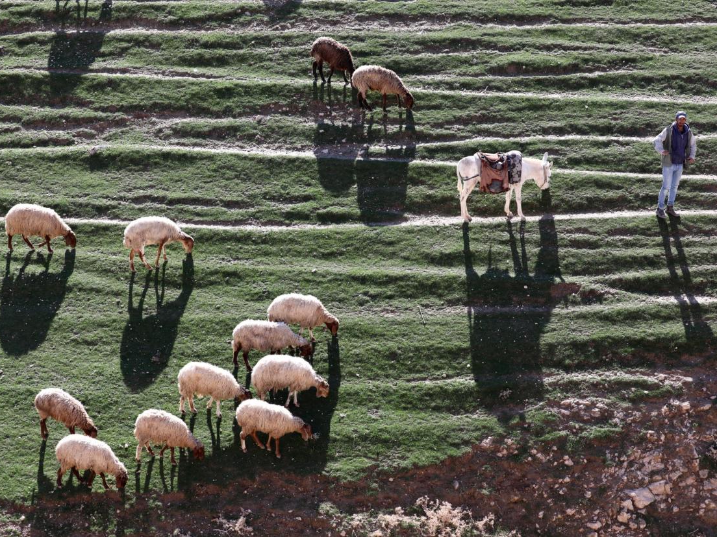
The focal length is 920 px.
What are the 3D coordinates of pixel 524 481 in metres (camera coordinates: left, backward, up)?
(-3.95, -21.75, -5.08)

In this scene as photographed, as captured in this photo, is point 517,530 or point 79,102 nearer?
point 517,530

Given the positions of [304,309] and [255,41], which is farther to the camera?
[255,41]

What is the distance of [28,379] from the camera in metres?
23.6

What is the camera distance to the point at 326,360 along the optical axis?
2391 cm

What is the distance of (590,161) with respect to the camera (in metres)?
30.5

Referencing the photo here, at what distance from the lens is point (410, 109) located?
3274cm

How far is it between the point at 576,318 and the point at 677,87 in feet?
44.0

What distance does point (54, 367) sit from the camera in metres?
23.8

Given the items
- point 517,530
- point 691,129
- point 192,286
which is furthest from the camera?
point 691,129

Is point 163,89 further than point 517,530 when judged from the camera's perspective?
Yes

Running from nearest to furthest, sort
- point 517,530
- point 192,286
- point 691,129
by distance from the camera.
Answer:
1. point 517,530
2. point 192,286
3. point 691,129

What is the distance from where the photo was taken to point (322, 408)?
2282 centimetres

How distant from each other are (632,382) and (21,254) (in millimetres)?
17811

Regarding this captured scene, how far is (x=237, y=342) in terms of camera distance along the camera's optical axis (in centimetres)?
2332

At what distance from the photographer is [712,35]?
36.6m

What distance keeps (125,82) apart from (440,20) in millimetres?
12977

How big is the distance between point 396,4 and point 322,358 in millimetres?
19803

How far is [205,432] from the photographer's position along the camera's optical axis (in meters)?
22.2

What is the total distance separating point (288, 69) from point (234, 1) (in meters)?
5.85

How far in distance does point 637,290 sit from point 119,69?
21204 millimetres

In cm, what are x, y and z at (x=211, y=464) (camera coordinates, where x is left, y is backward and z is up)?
(347, -2162, -462)

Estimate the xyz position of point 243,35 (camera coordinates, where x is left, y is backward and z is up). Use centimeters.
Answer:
(464, -3688, 937)
